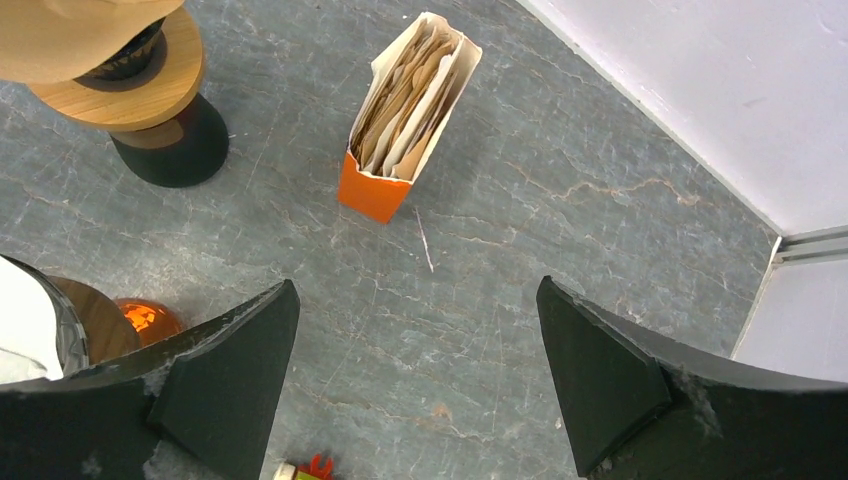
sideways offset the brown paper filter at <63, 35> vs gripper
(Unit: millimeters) 153 mm left.
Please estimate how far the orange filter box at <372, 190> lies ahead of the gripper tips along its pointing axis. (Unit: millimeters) 163 mm.
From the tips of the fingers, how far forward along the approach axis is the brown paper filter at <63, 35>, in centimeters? 10.4 cm.
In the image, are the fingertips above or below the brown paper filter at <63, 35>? Below.
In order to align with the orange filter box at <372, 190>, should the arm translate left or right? Left.
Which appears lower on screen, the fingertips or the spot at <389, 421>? The spot at <389, 421>.
